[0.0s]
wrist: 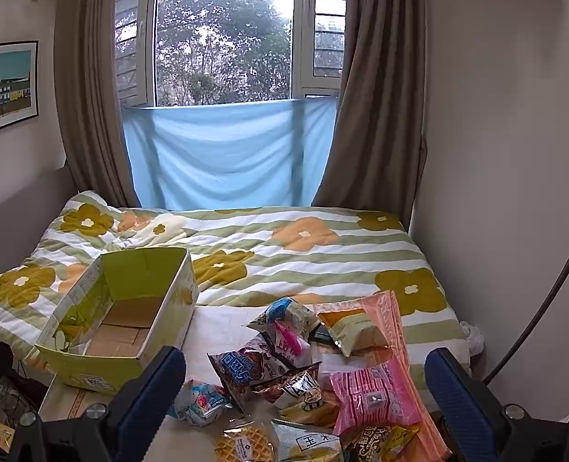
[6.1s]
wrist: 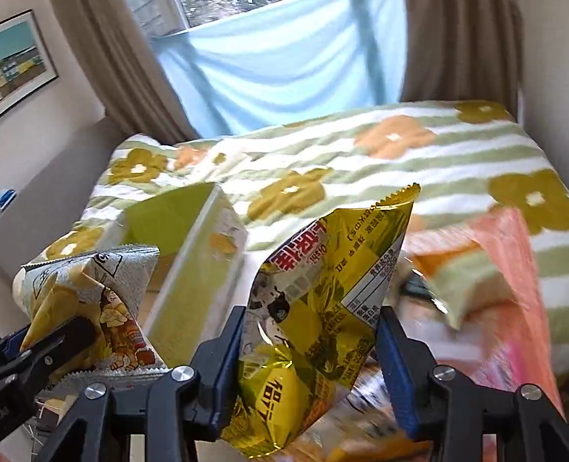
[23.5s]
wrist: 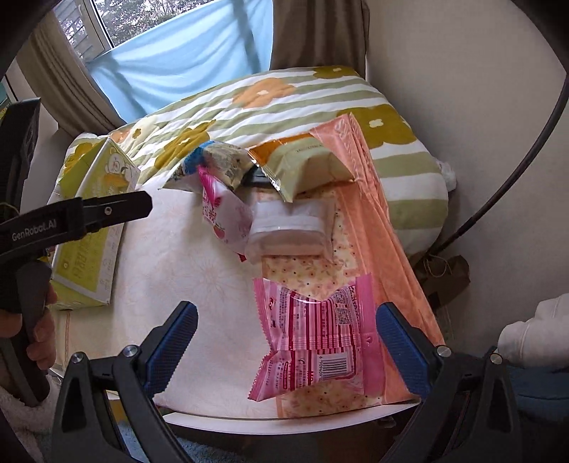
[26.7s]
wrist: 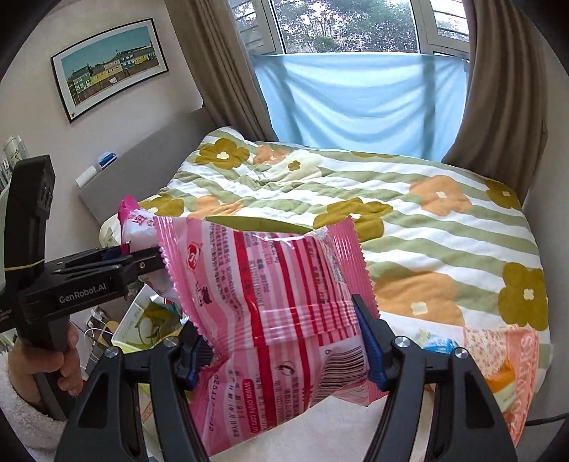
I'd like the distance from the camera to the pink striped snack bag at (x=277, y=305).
86 mm.
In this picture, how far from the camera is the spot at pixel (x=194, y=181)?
About 1081 mm from the camera.
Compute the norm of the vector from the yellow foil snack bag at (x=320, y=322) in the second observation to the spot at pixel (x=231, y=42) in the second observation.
Best guess: 1750 mm.
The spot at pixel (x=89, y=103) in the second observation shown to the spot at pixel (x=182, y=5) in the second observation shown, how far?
I get 836 mm.
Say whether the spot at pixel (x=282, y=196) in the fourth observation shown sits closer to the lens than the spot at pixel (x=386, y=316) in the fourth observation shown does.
no
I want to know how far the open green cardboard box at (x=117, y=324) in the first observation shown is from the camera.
Approximately 573 mm.
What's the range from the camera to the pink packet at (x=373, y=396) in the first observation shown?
Close to 347 mm.
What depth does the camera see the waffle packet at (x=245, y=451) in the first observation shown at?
About 327 mm from the camera.
